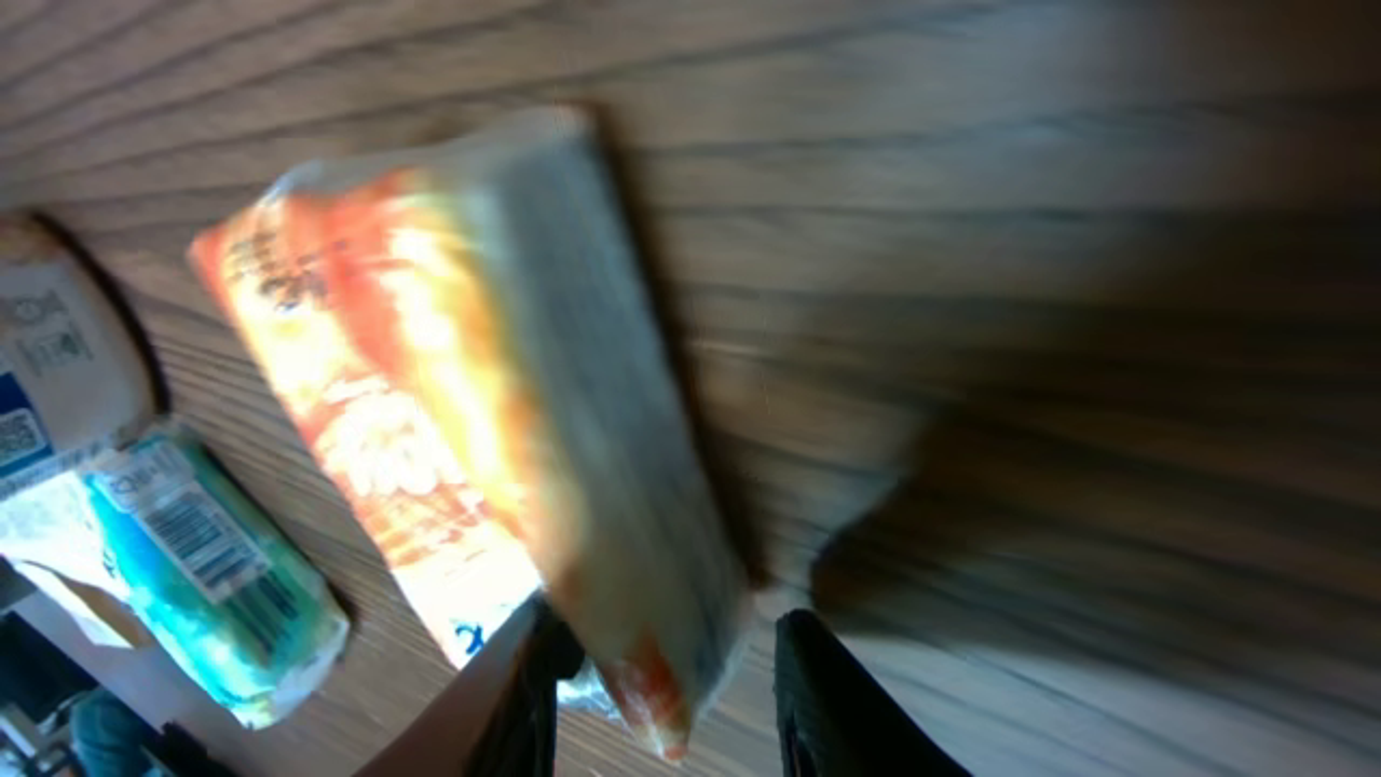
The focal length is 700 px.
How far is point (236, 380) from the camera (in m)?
0.161
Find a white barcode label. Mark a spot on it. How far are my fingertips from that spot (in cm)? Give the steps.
Where the fingertips would meet: pixel (683, 643), depth ≈ 9.5 cm
White barcode label: pixel (199, 536), depth ≈ 17.8 cm
Ahead = object depth - fingertip depth = 17.8 - 9.5 = 8.3 cm
Right of the fingertips ≈ -12.4 cm
Down from the fingertips ≈ 0.4 cm
Straight-line distance = √(ahead² + right² + down²) = √(8.3² + (-12.4)² + 0.4²) = 14.9 cm
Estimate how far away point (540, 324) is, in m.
0.072
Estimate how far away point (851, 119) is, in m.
0.064
